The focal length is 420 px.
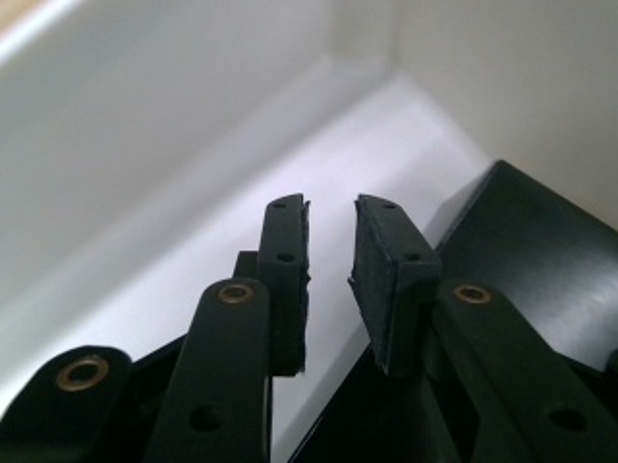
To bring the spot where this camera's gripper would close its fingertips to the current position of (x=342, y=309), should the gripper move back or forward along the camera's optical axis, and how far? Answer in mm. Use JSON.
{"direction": "forward", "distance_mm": 33}

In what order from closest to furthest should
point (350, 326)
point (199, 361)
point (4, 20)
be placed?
point (199, 361) < point (350, 326) < point (4, 20)

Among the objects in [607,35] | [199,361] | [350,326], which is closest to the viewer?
[199,361]

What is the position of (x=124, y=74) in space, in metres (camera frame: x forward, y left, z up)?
(0.106, 0.047, 0.040)

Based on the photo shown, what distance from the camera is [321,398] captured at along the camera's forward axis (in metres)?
0.142

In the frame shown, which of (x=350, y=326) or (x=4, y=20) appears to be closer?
(x=350, y=326)

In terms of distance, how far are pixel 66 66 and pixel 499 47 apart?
0.349 ft

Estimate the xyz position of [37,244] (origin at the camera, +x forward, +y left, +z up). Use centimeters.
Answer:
(13.6, 9.0, -0.4)

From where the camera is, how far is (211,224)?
154 millimetres

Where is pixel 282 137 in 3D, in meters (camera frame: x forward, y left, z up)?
(0.156, 0.010, 0.035)

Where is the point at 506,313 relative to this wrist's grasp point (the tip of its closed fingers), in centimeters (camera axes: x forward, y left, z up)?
(-4.2, -2.6, -0.7)

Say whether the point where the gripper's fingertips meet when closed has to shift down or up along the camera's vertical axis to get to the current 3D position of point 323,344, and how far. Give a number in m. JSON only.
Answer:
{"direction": "down", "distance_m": 0.032}

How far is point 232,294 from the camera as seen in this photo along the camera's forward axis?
0.077 meters

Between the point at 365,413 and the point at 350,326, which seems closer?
the point at 365,413

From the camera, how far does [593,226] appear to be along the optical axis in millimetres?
127

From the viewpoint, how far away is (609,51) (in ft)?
0.282

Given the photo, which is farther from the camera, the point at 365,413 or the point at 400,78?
the point at 400,78

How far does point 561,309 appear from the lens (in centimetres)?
12.9

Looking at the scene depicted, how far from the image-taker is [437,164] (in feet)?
0.497

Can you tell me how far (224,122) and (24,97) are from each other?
65 millimetres

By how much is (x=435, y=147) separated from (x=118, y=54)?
107 mm

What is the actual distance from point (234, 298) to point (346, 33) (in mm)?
109

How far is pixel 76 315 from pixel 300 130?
108 millimetres

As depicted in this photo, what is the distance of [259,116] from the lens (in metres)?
0.154

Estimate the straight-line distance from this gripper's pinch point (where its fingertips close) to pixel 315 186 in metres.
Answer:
0.047

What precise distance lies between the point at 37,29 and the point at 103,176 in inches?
2.09

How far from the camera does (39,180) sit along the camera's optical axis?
0.115 m
